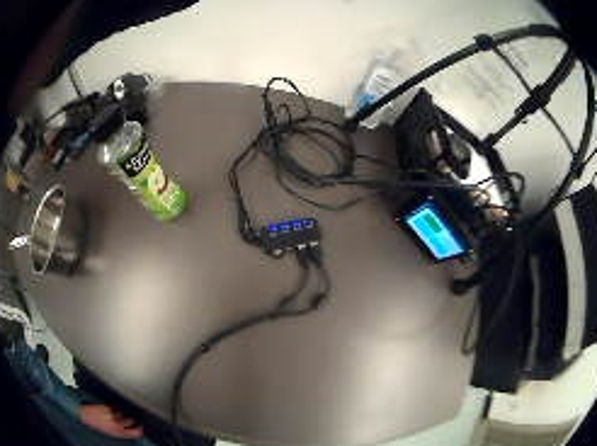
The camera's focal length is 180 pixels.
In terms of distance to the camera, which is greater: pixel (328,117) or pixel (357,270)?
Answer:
Pixel (328,117)
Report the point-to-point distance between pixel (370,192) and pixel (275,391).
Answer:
36.5 cm
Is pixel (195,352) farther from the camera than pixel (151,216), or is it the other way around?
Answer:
Pixel (151,216)
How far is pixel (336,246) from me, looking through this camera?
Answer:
28.2 cm
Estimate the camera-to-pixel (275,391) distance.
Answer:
18.4 cm
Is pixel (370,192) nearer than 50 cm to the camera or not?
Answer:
Yes
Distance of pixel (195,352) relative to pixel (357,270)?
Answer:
26.6 cm
